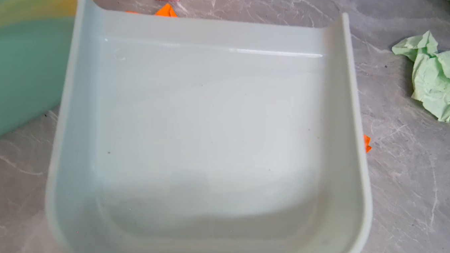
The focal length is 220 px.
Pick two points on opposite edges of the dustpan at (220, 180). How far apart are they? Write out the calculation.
Physical size ≈ 12.2 cm
Endpoints: (49, 165), (371, 195)
Size in pixels = √((371 − 49)² + (195 − 165)²) = 323 px
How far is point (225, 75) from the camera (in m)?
0.12
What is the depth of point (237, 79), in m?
0.12
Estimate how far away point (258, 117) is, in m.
0.12
